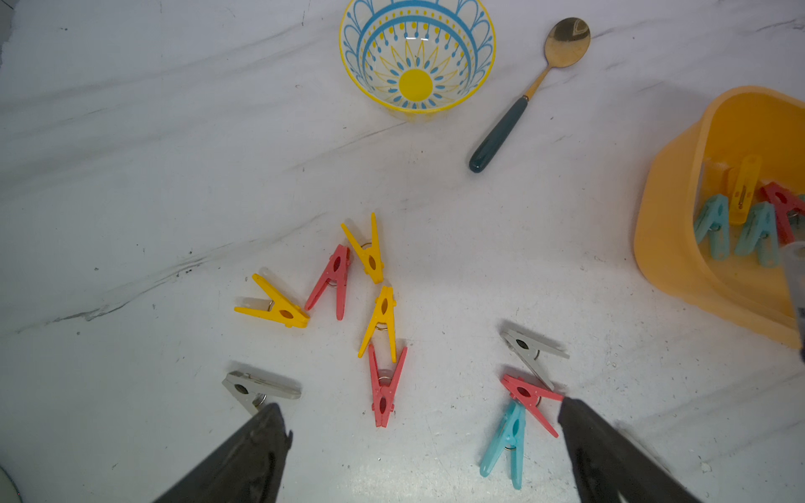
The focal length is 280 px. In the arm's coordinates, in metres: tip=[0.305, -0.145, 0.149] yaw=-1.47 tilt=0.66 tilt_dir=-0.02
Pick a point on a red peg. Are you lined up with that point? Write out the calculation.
Red peg: at (385, 387)
Where the gripper would land if it went straight down: (398, 354)
Gap right in the picture: about -0.010 m
Gap up in the picture: about -0.022 m
Picture right, in the arm's axes = (cos(yaw), sin(yaw)) = (cos(-1.47), sin(-1.47)) = (0.101, -0.995)
Picture up, in the arm's axes = (-sin(yaw), cos(yaw)) = (0.995, 0.101)
Move = gap right * picture right + gap up * picture up = -0.010 * (0.101, -0.995) + (-0.022) * (0.995, 0.101) = (-0.023, 0.008) m
New position = tip + move = (0.305, -0.145) + (-0.023, 0.008) = (0.282, -0.137) m
Distance to move = sqrt((-0.023)^2 + 0.008^2) = 0.024 m
Lined up (within 0.02 m)? 0.024 >= 0.02, so no
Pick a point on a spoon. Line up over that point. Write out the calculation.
Spoon: at (514, 126)
Where the gripper would land if it went straight down: (398, 354)
Gap right in the picture: about 0.109 m
Gap up in the picture: about 0.190 m
Picture right, in the arm's axes = (cos(yaw), sin(yaw)) = (cos(-1.47), sin(-1.47)) = (0.101, -0.995)
Picture up, in the arm's axes = (-sin(yaw), cos(yaw)) = (0.995, 0.101)
Move = gap right * picture right + gap up * picture up = 0.109 * (0.101, -0.995) + 0.190 * (0.995, 0.101) = (0.200, -0.089) m
New position = tip + move = (0.305, -0.145) + (0.200, -0.089) = (0.505, -0.234) m
Distance to move = sqrt(0.200^2 + (-0.089)^2) = 0.219 m
Lined up already (within 0.02 m)? 0.219 >= 0.02, so no
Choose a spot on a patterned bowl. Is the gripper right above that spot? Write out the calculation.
Patterned bowl: at (415, 57)
Where the gripper would land if it went straight down: (398, 354)
Gap right in the picture: about 0.015 m
Gap up in the picture: about 0.247 m
Picture right, in the arm's axes = (cos(yaw), sin(yaw)) = (cos(-1.47), sin(-1.47)) = (0.101, -0.995)
Picture up, in the arm's axes = (-sin(yaw), cos(yaw)) = (0.995, 0.101)
Move = gap right * picture right + gap up * picture up = 0.015 * (0.101, -0.995) + 0.247 * (0.995, 0.101) = (0.247, 0.010) m
New position = tip + move = (0.305, -0.145) + (0.247, 0.010) = (0.552, -0.135) m
Distance to move = sqrt(0.247^2 + 0.010^2) = 0.247 m
Lined up (within 0.02 m)? 0.247 >= 0.02, so no
